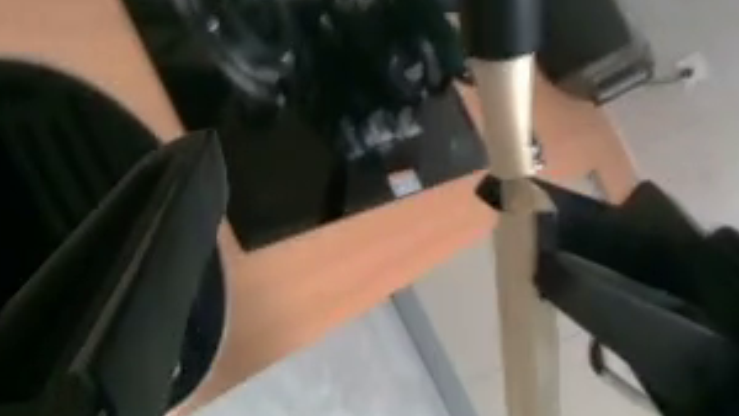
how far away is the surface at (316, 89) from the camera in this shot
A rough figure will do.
roughly 0.8 m
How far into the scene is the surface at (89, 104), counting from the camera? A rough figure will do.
roughly 0.3 m
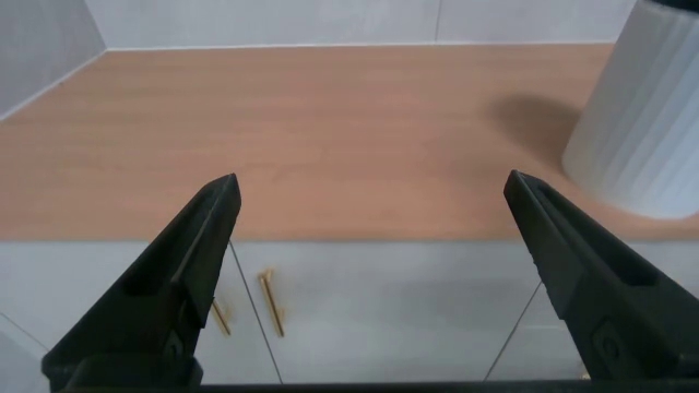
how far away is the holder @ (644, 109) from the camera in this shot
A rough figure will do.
roughly 0.4 m
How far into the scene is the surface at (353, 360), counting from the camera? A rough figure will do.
roughly 0.7 m
